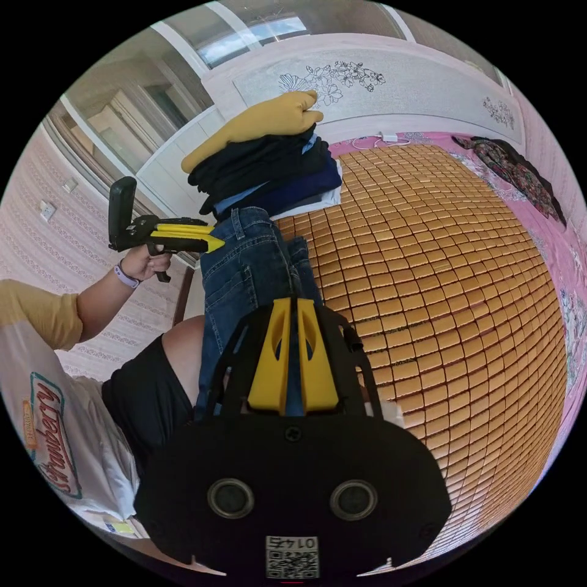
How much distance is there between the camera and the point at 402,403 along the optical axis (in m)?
0.155

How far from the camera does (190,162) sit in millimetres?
272

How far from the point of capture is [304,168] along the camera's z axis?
1.015 feet

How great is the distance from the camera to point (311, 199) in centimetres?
34.4

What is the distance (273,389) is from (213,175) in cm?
45.3

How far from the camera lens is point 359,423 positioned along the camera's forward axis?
0.149 ft

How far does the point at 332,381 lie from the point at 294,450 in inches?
1.27

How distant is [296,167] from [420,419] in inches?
18.71

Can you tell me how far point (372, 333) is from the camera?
200mm

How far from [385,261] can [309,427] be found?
24.8cm

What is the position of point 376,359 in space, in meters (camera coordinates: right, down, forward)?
(0.096, 0.072, 0.186)

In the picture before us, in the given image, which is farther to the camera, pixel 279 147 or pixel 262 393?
pixel 279 147

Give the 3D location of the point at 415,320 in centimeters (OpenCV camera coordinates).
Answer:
(15.1, 2.5, 18.6)

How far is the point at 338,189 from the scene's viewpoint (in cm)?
33.3

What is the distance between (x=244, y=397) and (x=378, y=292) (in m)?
0.211

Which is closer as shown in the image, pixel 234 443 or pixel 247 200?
pixel 234 443

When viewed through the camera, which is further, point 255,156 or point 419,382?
point 255,156

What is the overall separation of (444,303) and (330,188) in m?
0.321

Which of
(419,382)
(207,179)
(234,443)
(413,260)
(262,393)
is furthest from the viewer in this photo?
(207,179)

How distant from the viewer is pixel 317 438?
4.3cm

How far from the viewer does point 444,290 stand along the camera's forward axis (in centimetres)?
18.4

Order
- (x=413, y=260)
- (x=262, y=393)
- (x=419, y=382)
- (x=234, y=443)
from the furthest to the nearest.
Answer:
(x=413, y=260), (x=419, y=382), (x=262, y=393), (x=234, y=443)

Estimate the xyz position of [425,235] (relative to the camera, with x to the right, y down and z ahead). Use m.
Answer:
(0.212, -0.106, 0.223)
